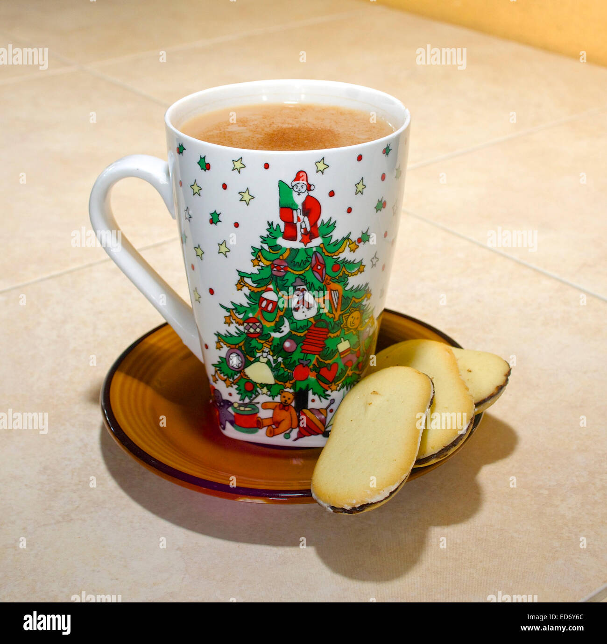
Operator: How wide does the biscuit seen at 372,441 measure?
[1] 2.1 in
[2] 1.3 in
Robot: [2] 1.3 in
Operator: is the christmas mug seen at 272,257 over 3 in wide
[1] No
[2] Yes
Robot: [2] Yes
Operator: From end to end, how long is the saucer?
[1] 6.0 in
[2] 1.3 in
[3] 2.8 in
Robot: [1] 6.0 in
